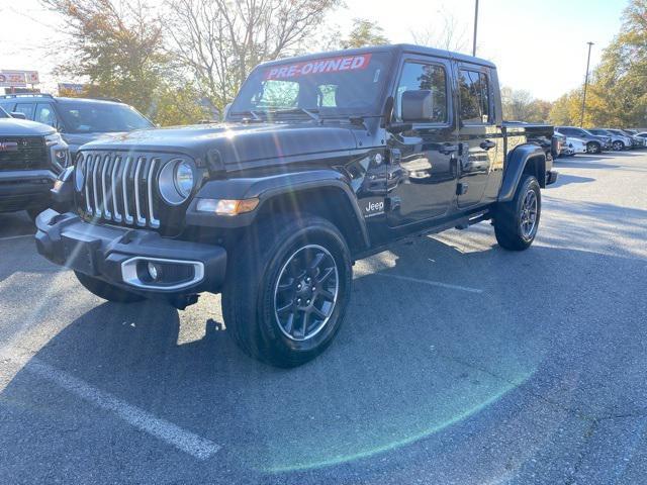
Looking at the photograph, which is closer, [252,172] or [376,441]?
[376,441]

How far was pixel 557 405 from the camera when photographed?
8.93 feet

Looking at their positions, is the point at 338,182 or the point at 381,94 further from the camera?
the point at 381,94

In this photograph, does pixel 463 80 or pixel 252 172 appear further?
pixel 463 80

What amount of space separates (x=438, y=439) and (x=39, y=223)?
281cm

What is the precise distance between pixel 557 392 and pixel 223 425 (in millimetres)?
1817

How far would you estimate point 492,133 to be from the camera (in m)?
5.07

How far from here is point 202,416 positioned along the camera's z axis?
2631 millimetres

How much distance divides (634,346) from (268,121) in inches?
118

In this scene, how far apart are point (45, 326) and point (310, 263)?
6.79ft

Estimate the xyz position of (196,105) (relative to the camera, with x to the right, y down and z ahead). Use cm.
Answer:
(-376, -406, 1526)

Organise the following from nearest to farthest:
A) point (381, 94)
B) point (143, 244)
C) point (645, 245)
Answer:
point (143, 244) < point (381, 94) < point (645, 245)

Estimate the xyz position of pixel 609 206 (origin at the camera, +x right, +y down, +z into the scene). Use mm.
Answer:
(5110, -642, 9211)

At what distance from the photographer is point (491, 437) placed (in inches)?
97.0

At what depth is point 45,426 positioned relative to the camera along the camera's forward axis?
2.54m

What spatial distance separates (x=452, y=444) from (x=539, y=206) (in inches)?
174

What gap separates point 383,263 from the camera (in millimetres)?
5457

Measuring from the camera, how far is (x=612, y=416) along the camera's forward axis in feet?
8.58

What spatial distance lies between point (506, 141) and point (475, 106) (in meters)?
0.77

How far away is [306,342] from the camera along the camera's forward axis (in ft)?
10.2

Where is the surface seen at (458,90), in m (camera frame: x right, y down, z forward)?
(1.19, -1.34, 4.53)

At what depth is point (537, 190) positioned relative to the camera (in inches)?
237

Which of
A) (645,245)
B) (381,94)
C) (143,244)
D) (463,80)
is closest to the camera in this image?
(143,244)
